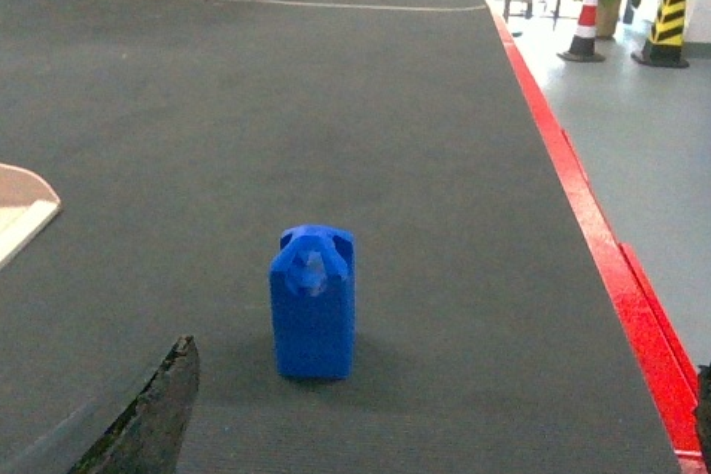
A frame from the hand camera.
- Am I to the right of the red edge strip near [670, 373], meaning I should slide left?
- No.
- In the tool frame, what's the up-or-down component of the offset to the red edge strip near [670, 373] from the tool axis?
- 21.8 centimetres down.
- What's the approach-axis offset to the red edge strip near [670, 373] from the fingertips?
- 19.8 centimetres.
